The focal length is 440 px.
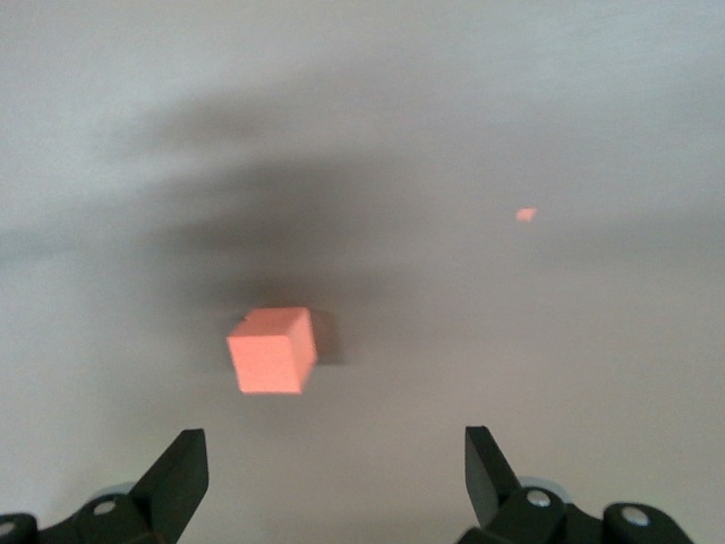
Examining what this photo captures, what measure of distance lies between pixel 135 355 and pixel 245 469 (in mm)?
193

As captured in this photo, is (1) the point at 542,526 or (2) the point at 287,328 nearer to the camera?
(1) the point at 542,526

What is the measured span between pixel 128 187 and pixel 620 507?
0.46m

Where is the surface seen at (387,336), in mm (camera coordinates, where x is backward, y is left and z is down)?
(-448, -23, 64)

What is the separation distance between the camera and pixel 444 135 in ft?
1.22

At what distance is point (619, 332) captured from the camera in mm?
411

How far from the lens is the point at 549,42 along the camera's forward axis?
0.33 metres

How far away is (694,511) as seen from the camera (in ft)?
1.55

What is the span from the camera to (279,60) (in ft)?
1.20

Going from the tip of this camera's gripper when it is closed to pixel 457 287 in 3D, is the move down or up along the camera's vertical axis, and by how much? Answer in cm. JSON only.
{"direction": "up", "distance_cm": 4.7}

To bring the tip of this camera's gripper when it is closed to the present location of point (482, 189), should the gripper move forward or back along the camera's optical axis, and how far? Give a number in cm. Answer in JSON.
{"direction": "forward", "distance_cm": 21.8}

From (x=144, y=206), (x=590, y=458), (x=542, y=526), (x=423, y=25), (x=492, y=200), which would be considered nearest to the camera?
(x=542, y=526)

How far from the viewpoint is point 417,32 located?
0.34 metres

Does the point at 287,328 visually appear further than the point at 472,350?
No

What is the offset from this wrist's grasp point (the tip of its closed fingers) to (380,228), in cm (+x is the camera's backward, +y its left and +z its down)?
(-24.4, -2.4, -10.2)

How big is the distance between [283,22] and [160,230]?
8.94 inches

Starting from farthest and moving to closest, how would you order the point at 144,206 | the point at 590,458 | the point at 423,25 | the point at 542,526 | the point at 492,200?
1. the point at 590,458
2. the point at 144,206
3. the point at 492,200
4. the point at 423,25
5. the point at 542,526

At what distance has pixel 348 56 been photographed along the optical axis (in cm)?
35.9

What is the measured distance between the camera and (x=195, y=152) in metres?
0.40

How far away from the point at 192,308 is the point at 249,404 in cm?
12.9

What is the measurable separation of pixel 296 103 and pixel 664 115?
297 mm

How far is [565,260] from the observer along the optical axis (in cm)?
39.3

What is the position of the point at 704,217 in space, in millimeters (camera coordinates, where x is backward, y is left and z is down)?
(-363, -283, -47)

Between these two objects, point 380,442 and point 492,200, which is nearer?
point 492,200

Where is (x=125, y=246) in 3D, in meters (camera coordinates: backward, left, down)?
(-0.447, 0.246, -0.028)

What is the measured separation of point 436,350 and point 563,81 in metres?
0.27

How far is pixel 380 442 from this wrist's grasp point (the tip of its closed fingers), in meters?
0.36
